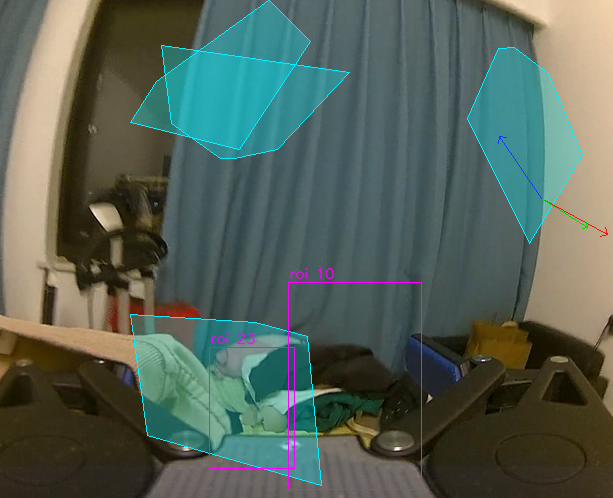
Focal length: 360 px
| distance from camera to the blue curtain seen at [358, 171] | 1.37 metres |
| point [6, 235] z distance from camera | 1.33 metres |
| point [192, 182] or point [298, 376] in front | Point [298, 376] |
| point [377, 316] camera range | 1.44 metres |
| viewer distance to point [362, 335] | 1.44 metres |
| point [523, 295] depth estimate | 1.56 metres |
